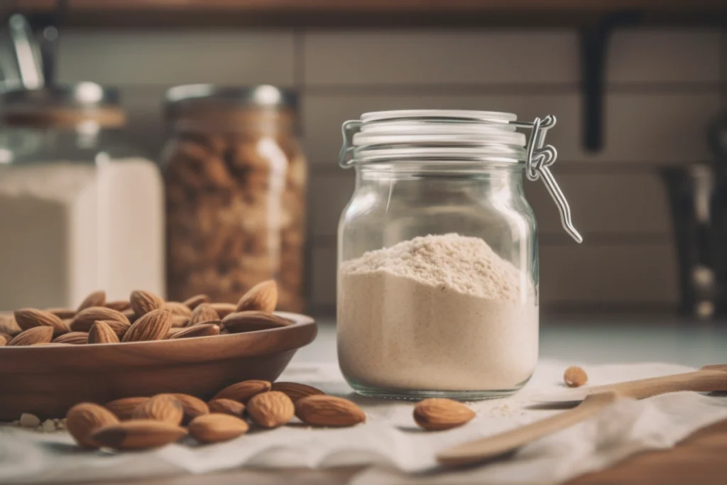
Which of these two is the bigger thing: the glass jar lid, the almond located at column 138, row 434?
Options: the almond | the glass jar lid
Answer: the glass jar lid
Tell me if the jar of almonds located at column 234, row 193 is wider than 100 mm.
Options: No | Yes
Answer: No
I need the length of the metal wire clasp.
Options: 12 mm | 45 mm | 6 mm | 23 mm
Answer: 45 mm
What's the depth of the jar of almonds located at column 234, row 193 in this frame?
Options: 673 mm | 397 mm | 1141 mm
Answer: 673 mm
